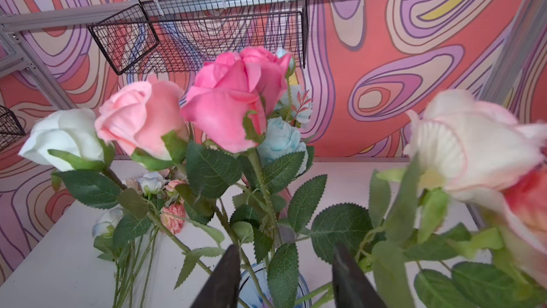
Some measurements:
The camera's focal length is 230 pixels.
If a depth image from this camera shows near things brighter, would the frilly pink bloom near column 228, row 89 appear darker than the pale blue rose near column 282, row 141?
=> no
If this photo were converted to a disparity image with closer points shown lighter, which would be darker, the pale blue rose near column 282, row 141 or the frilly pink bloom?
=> the pale blue rose
